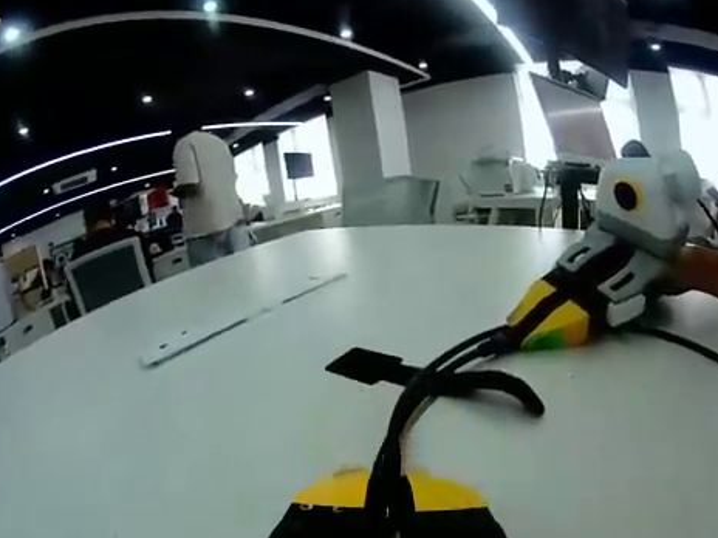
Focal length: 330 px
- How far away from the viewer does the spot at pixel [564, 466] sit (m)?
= 0.098
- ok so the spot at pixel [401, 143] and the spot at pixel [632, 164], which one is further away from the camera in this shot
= spot at pixel [401, 143]
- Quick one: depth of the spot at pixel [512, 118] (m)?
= 3.724
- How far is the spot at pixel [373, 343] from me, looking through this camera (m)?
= 0.245
